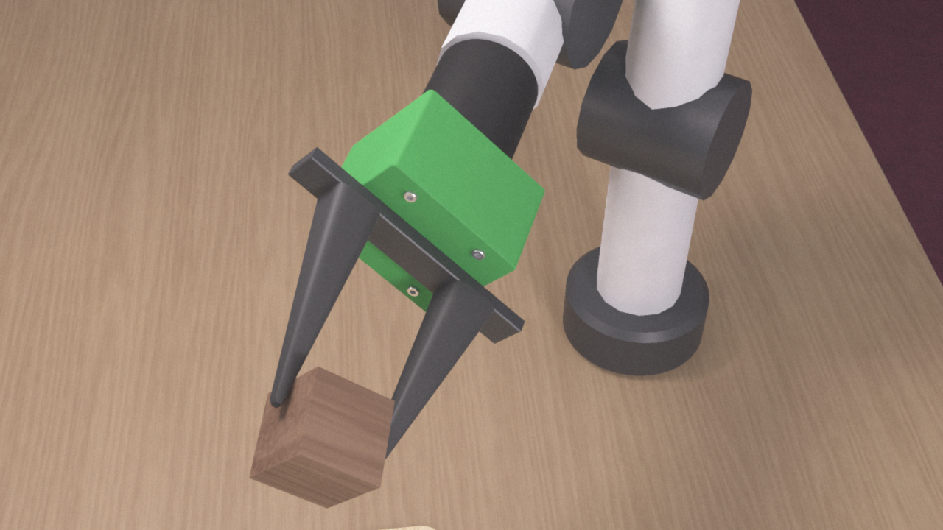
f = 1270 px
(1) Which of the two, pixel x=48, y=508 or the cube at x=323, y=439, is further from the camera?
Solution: pixel x=48, y=508
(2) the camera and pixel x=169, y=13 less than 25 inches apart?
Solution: no
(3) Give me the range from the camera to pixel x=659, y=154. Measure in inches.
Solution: 24.0 inches
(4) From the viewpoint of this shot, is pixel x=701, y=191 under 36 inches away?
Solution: yes
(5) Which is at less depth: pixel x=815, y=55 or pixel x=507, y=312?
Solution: pixel x=507, y=312
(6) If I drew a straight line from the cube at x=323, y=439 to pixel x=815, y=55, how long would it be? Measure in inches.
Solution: 25.9 inches
